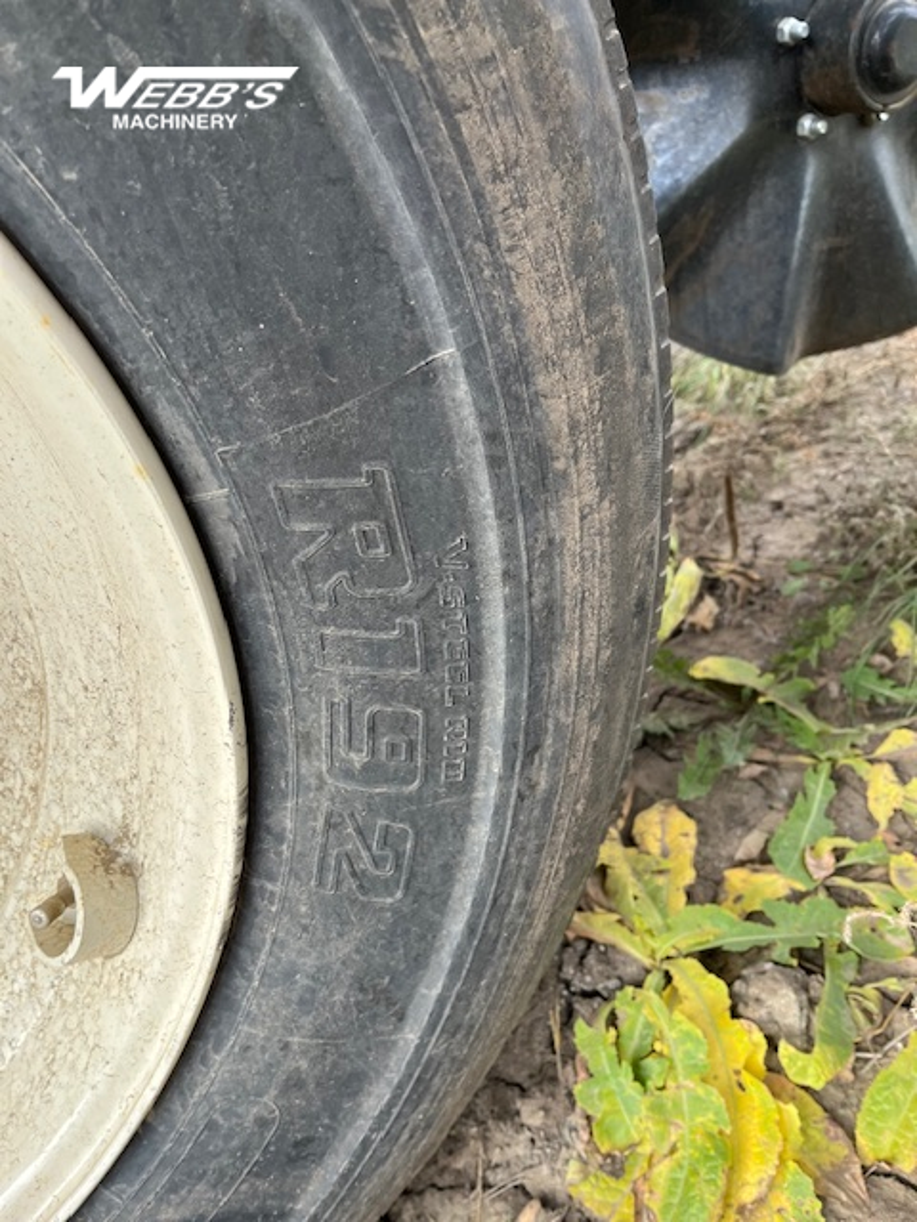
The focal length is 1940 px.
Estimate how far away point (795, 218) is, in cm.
136.6
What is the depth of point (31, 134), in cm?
94.2
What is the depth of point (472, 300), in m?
0.970
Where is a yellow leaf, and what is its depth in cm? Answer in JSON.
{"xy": [734, 1083], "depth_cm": 130.2}
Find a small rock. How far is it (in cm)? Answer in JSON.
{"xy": [774, 1001], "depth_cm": 134.4}
